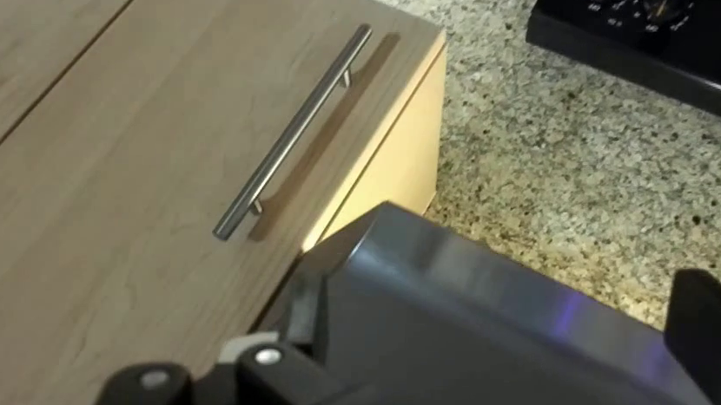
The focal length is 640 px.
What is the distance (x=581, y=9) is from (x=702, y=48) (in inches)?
5.99

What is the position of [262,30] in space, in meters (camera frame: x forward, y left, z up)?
(0.541, 0.081, 0.142)

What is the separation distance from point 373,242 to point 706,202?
2.095ft

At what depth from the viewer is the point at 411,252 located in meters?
0.289

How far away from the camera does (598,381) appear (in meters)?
0.262

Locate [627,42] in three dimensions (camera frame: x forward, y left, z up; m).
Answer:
(0.787, -0.330, 0.198)

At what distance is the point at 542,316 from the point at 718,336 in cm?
14.0

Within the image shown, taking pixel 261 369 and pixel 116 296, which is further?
pixel 116 296

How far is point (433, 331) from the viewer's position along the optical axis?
0.289 meters

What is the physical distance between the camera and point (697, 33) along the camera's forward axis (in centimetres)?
77.7

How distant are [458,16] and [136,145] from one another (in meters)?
0.566

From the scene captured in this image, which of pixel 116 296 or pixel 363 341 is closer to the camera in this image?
pixel 363 341

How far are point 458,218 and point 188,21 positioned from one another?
39.8cm

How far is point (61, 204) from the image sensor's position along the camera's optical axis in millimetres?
482

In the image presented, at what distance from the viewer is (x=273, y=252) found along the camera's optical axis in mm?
450

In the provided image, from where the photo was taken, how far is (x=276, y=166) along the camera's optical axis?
45.4 cm

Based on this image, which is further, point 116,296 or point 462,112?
point 462,112

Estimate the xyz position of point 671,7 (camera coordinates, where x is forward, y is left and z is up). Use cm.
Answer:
(78.2, -38.2, 23.9)

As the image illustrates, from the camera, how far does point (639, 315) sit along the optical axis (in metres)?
0.722

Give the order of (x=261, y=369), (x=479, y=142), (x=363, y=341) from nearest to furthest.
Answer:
(x=261, y=369), (x=363, y=341), (x=479, y=142)

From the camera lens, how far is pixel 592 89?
2.787 ft

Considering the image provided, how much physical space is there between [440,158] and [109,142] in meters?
0.438

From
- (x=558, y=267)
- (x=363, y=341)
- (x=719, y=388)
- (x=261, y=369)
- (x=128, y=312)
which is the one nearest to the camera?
(x=261, y=369)
